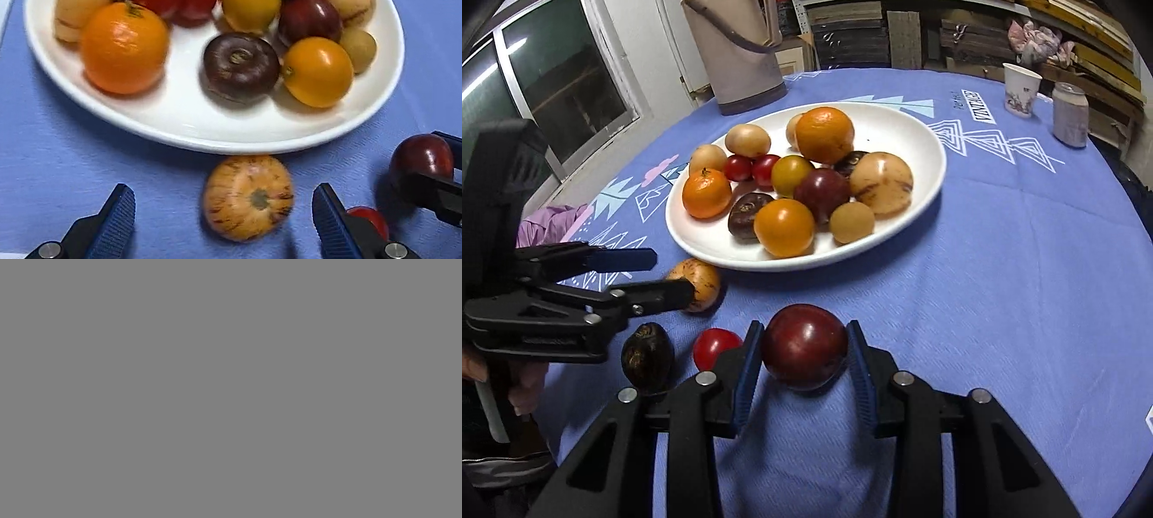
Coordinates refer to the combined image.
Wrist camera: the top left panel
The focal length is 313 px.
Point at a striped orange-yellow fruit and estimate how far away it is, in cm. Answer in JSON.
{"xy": [247, 197], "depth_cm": 12.2}
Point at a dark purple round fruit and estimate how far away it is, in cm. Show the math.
Position in the image: (242, 67)
Endpoints: (202, 63), (279, 73)
Size in pixels = sqrt((279 - 202)**2 + (73 - 63)**2) = 78 px
Physical size ~ 4.0 cm
Distance from the camera = focal length * physical size / size in pixels = 313 * 4.0 / 78 = 16.1 cm
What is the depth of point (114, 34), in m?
0.13
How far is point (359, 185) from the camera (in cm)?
16.4
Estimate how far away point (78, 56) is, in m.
0.16
